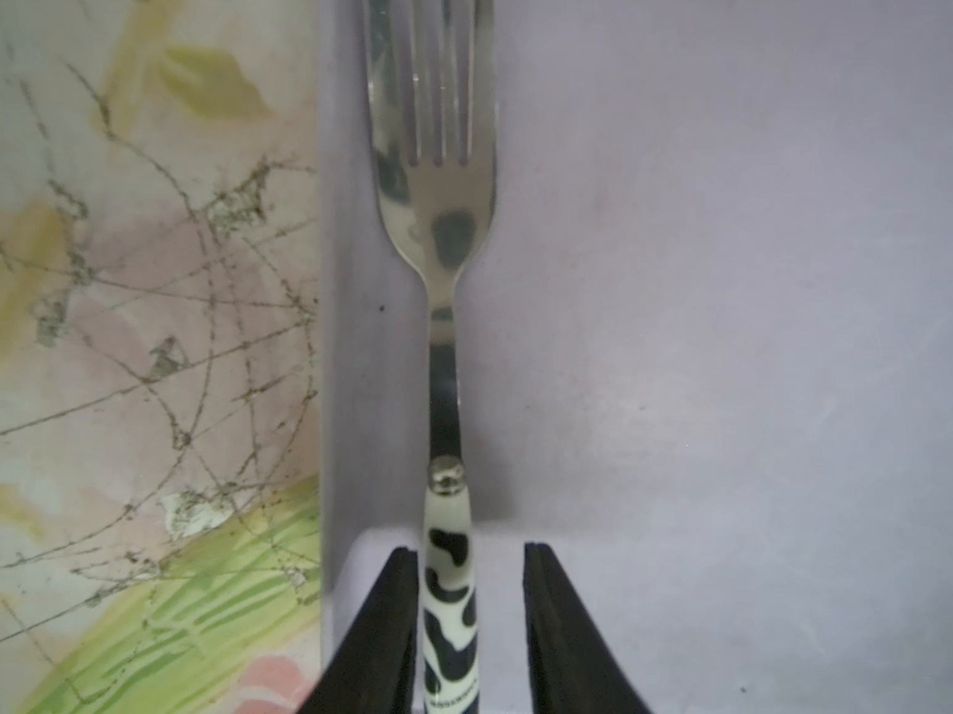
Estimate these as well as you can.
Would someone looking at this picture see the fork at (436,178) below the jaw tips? No.
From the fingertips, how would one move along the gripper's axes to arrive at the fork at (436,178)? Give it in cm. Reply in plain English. Shift 0.7 centimetres to the left, 7.7 centimetres up and 2.3 centimetres forward.
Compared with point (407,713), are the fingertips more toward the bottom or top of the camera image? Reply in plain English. The fingertips are closer to the top edge than point (407,713).
